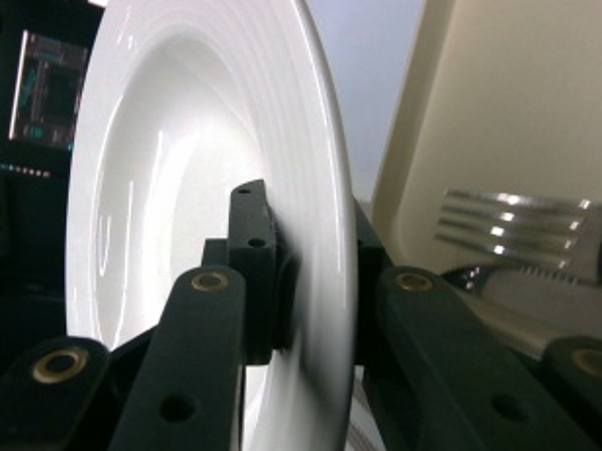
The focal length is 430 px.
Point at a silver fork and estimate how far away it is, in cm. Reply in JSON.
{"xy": [581, 239], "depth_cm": 13.1}
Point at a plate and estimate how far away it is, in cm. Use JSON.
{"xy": [210, 112], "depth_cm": 17.8}
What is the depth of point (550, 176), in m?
0.14
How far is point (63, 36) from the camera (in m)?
1.50
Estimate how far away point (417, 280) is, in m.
0.08
